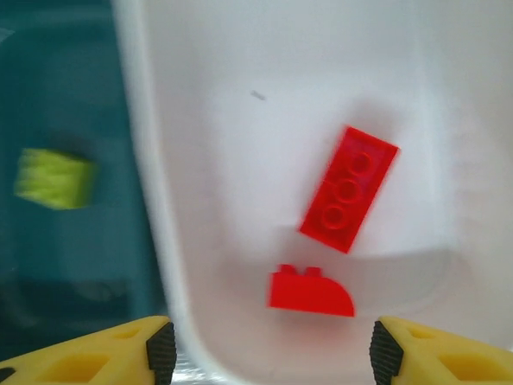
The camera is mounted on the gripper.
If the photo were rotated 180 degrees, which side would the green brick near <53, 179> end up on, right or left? Right.
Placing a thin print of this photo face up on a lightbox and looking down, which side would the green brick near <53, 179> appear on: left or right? Left.
